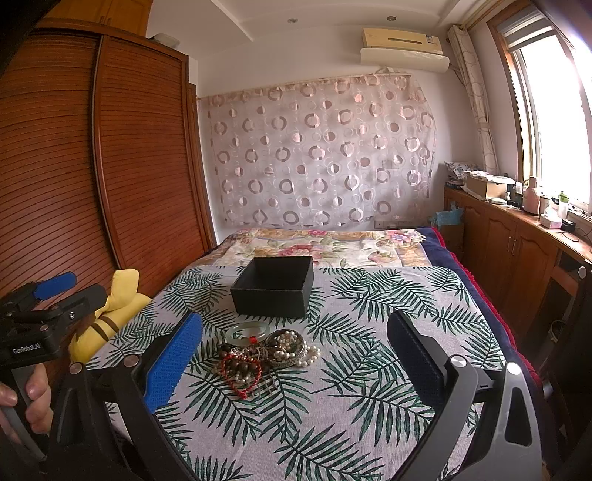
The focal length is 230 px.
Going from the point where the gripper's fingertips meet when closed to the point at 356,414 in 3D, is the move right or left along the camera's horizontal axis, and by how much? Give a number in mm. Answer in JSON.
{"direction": "right", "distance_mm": 68}

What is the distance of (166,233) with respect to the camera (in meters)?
1.131

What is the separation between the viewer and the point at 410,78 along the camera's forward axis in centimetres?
154.2

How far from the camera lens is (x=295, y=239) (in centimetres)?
152.9

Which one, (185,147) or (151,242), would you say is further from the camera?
(185,147)

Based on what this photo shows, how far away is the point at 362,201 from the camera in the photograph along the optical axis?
7.022 feet

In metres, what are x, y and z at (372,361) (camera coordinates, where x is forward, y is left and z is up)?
(0.268, -0.104, -0.151)

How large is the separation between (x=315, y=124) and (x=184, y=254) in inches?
64.49

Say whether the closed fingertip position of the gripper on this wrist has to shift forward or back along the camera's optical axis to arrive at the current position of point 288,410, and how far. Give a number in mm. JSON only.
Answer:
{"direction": "forward", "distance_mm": 87}

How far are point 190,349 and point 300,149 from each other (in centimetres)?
221.0

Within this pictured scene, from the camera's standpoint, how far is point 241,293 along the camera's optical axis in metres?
0.376

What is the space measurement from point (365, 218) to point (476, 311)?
1.990 m

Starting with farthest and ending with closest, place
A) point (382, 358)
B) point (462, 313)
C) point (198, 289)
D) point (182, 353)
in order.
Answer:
1. point (198, 289)
2. point (462, 313)
3. point (382, 358)
4. point (182, 353)

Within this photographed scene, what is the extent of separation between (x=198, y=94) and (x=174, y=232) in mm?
1879

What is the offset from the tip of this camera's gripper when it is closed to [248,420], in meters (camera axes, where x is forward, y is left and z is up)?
(0.076, 0.055, -0.162)

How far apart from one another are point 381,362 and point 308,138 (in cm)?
212.2

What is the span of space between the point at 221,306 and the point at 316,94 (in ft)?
7.020

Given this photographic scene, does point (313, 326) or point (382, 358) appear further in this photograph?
point (313, 326)

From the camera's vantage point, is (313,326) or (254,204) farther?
(254,204)

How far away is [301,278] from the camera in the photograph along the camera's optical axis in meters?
0.470

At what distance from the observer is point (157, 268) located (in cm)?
105.0

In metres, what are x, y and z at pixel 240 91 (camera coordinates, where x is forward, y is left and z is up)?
(1.911, 0.569, 1.640)

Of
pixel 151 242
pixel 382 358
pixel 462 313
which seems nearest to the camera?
pixel 382 358

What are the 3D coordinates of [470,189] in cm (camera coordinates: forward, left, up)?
(143.7, -146.7, 49.4)

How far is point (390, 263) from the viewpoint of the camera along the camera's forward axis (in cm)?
108.0

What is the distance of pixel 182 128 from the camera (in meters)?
1.183

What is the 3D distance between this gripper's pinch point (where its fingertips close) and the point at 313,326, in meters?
0.242
